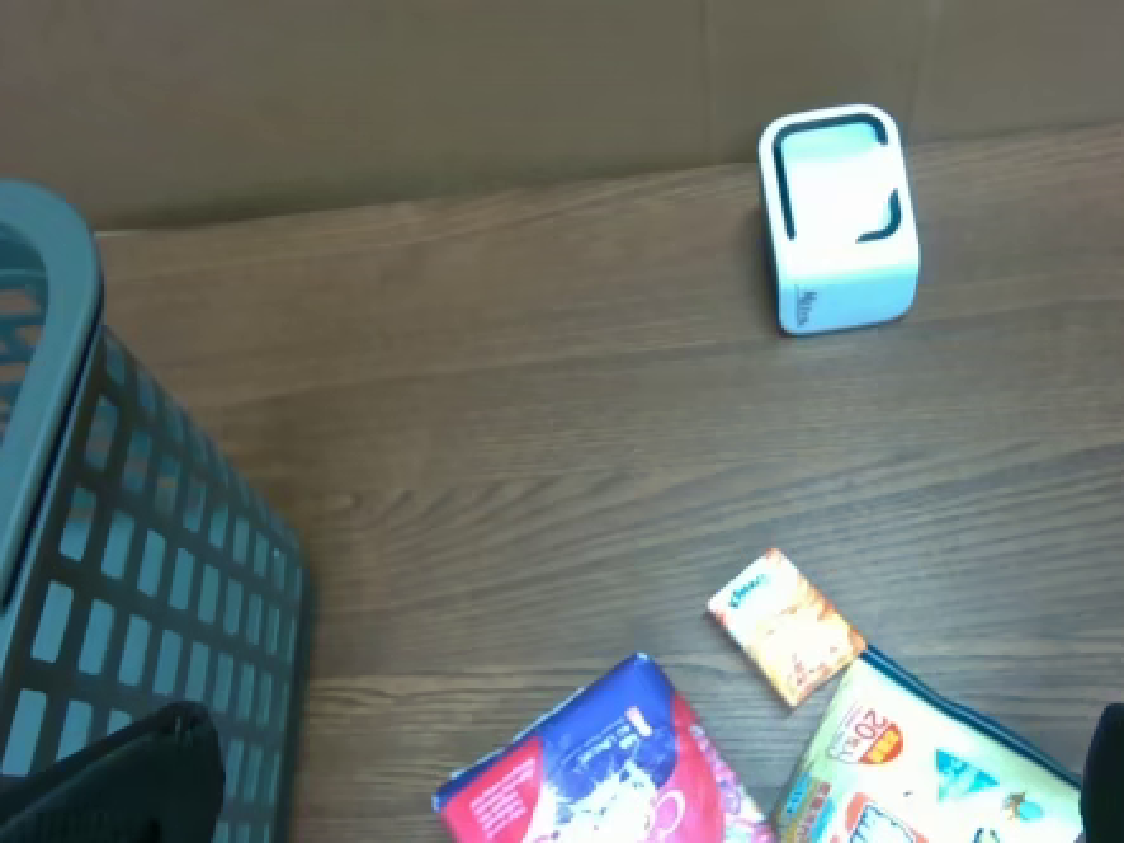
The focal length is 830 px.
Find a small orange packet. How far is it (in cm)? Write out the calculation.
Position in the image: (772, 610)
Opposite edges: (740, 572), (830, 676)
Apparent size = √((830 − 740)² + (676 − 572)²) = 138 px
Physical size ≈ 7.4 cm
Distance from the camera = focal length × physical size / apparent size = 830 × 7.4 / 138 = 44.5 cm
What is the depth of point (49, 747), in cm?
27.0
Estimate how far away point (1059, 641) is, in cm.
46.0
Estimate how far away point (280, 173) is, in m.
0.65
